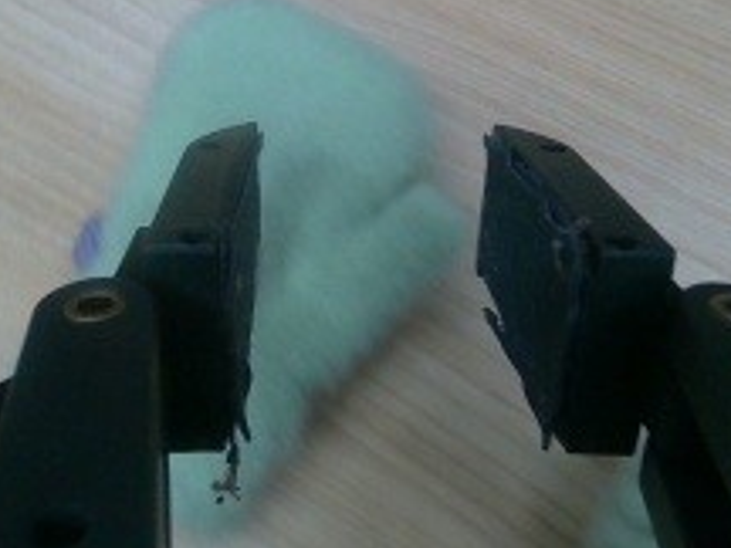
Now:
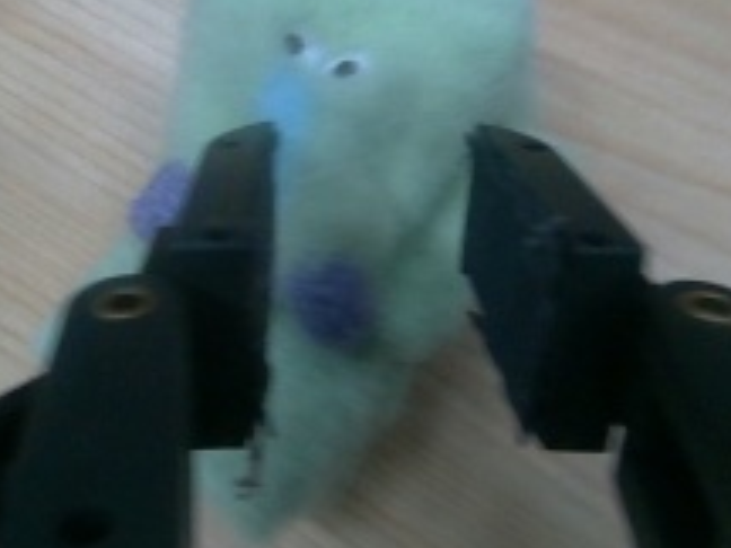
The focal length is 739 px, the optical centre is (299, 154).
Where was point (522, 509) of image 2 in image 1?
[413, 528]
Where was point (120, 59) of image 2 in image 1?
[33, 90]
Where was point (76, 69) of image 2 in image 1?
out of view
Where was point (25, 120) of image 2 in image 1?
out of view
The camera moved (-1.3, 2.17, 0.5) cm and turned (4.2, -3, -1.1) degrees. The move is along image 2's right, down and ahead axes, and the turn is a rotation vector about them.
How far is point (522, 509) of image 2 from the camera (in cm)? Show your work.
In image 1: (413, 528)
Lens distortion: small
Corrected for the turn = (413, 528) rotated by (-4.2, 3, 1.1) degrees = (450, 605)
Disparity in y = 605 - 509 = 96 px
Pixels from centre = 605 - 154 = 451 px
Depth = (focal length * move down - pixels from centre * move ahead) / disparity = (739 * 2.17 - 451 * 0.5) / 96 = (1603.63 - 225.5) / 96 = 1378.13 / 96 = 14.4 cm
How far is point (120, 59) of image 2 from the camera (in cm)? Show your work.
In image 1: (33, 90)
Lens distortion: small
Corrected for the turn = (33, 90) rotated by (-4.2, 3, 1.1) degrees = (78, 140)
Disparity in y = 140 - 59 = 81 px
Pixels from centre = 140 - 154 = -14 px
Depth = (focal length * move down - pixels from centre * move ahead) / disparity = (739 * 2.17 - (-14) * 0.5) / 81 = (1603.63 - (-7)) / 81 = 1610.63 / 81 = 19.9 cm
